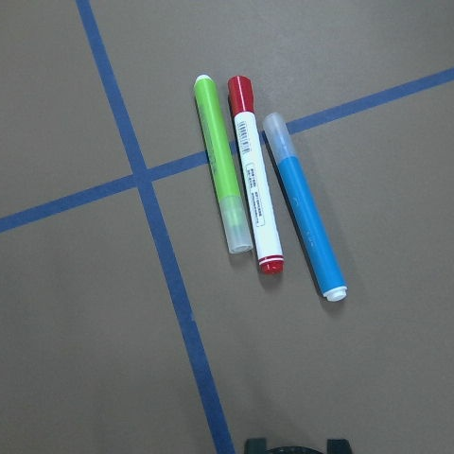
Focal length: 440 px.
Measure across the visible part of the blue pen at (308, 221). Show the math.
Actual size ≈ 13.4 cm
Opposite edges: (268, 115), (338, 299)
Size in the image = √((338 - 268)² + (299 - 115)²) = 197 px
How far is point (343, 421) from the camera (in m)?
0.250
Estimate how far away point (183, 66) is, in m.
0.332
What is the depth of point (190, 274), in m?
0.279
